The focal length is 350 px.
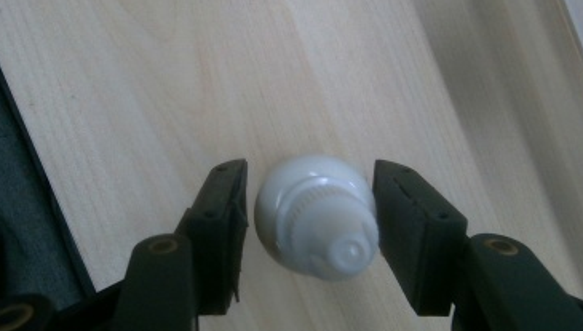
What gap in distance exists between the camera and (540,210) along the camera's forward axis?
0.142 m

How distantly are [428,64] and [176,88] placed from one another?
97 millimetres

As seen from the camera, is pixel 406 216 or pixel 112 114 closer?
pixel 406 216

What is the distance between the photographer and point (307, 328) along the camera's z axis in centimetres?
13.6

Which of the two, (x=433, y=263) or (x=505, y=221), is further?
(x=505, y=221)

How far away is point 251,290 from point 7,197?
0.175m

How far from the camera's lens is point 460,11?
0.136m

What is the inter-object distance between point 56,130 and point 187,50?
0.057 metres

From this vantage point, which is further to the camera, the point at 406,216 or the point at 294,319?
the point at 294,319

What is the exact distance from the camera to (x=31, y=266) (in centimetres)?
20.6

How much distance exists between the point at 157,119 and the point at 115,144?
0.72 inches

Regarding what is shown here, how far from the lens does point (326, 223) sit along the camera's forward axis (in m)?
0.074

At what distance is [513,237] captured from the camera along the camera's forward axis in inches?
5.57

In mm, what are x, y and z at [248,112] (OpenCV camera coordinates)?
(-16, -20, 131)

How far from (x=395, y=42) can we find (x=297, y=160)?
0.073 metres

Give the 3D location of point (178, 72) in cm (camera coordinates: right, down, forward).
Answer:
(-4.3, -3.5, 12.8)

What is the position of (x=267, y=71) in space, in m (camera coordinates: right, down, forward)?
(-0.009, -0.036, 0.131)

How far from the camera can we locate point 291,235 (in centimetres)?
7.8

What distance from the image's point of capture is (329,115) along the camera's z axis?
0.134 meters

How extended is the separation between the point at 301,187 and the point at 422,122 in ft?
0.247

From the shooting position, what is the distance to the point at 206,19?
0.128 m
